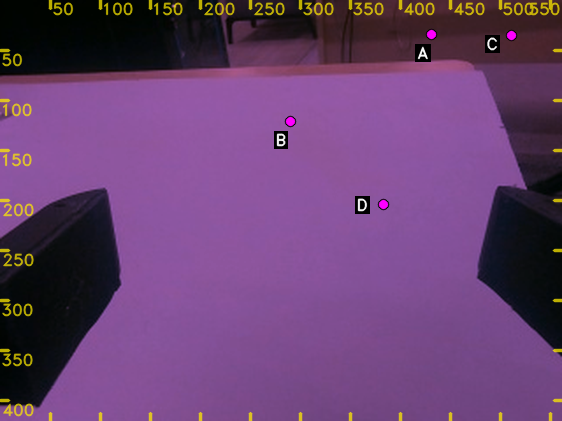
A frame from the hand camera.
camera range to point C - 125.3 cm.
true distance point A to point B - 123.4 cm.
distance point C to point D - 135.6 cm.
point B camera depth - 33.9 cm.
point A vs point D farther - Point A.
